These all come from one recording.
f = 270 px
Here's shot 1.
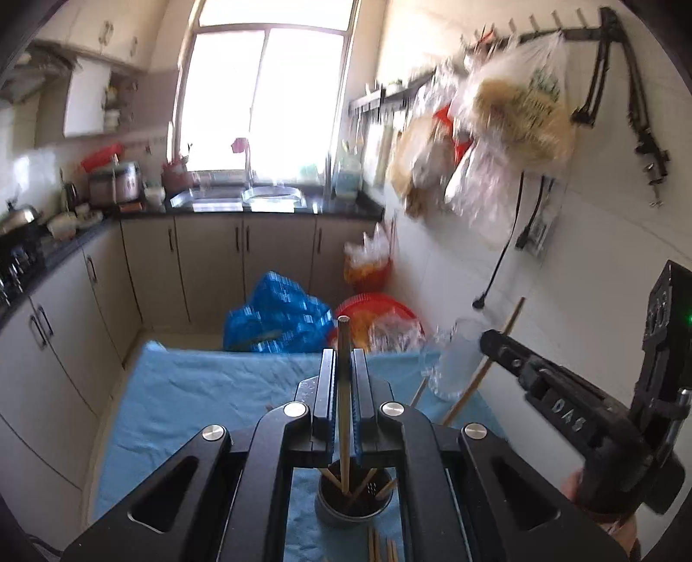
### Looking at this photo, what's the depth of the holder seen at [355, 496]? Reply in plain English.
It's 231 mm away.

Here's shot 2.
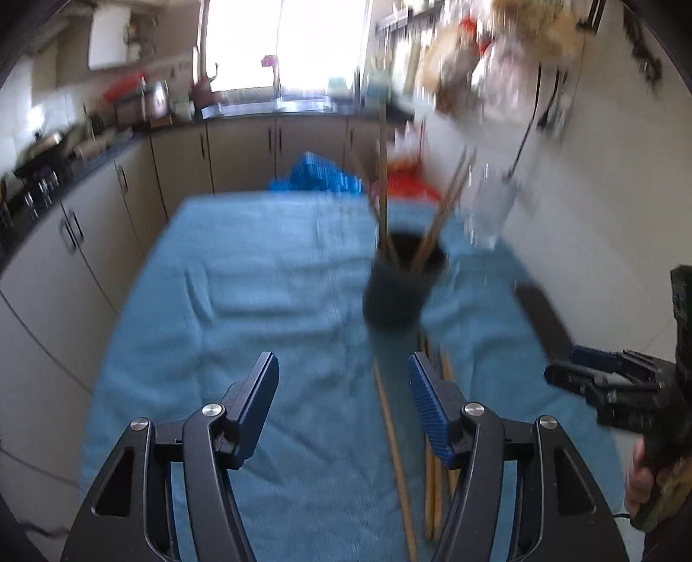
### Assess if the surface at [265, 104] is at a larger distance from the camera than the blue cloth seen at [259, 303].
yes

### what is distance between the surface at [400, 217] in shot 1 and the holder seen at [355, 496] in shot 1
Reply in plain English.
Roughly 1106 mm.

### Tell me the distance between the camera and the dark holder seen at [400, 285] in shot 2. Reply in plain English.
261 mm, roughly.

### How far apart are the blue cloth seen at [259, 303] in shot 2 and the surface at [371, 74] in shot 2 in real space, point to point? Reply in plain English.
Straight line: 1711 mm.

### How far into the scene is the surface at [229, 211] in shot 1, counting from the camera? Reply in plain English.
It's about 1163 mm away.

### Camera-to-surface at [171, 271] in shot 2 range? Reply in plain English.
About 337 mm.

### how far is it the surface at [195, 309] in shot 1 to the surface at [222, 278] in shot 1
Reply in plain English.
It's about 283 mm.

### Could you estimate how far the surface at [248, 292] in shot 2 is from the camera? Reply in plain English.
Looks like 330 mm.

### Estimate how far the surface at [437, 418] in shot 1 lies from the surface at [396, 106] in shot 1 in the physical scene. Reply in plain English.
Close to 1316 mm.

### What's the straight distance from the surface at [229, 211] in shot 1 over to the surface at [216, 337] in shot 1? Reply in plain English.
Somewhere around 753 mm.

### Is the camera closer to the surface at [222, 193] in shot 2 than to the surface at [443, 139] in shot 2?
no

